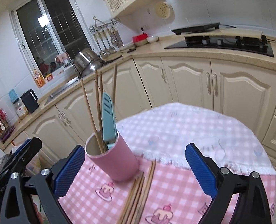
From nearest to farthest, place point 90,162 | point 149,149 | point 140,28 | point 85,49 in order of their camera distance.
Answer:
point 149,149 → point 90,162 → point 85,49 → point 140,28

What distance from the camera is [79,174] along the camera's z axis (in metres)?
0.32

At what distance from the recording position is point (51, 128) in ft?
3.16

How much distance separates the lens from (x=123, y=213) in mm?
193

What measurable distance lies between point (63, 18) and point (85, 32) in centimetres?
41.2

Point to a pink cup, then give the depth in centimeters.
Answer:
(114,159), 22.1 centimeters

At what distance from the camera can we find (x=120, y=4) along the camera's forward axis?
108.1 cm

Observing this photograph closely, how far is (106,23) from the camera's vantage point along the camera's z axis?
138.7cm

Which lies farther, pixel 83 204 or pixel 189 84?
pixel 189 84

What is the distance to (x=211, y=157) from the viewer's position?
227mm

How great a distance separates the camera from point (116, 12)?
1252 mm

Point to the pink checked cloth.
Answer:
(185, 188)

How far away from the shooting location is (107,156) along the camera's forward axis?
21.0 cm

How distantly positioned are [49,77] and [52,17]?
862 millimetres

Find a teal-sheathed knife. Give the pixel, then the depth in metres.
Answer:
[108, 116], 0.241 metres

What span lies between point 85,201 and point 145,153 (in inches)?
8.04

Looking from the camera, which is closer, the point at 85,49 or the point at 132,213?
the point at 132,213

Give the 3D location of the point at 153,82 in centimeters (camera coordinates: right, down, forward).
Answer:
(14.9, -27.4, 115.5)

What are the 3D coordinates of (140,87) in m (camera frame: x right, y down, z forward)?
(0.022, -0.260, 1.351)

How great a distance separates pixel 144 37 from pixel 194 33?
3.417 feet
